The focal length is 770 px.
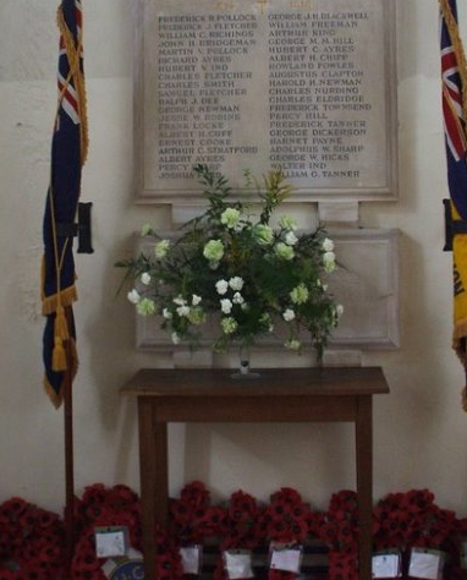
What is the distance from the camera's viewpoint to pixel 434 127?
129 inches

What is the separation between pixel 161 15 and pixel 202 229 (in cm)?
97

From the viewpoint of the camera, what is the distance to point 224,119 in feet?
10.9

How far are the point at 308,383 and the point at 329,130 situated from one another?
112 centimetres

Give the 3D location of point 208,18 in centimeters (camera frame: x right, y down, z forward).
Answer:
(-11, -117, 331)

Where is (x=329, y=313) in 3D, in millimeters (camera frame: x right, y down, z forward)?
(371, 92, 2982)

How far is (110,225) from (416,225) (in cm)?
132

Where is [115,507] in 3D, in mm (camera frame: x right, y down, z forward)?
(-491, 904, 3264)

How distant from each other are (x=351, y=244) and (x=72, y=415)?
1.38m

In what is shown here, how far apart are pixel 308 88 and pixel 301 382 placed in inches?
50.0

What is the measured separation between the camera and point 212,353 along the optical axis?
3307mm

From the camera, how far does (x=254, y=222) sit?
327cm

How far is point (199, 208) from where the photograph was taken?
3308 mm

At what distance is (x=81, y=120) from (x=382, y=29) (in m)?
1.33

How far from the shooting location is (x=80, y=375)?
3398mm

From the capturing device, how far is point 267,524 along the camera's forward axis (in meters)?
3.18

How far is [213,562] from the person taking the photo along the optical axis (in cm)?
324

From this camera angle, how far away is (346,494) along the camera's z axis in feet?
10.5
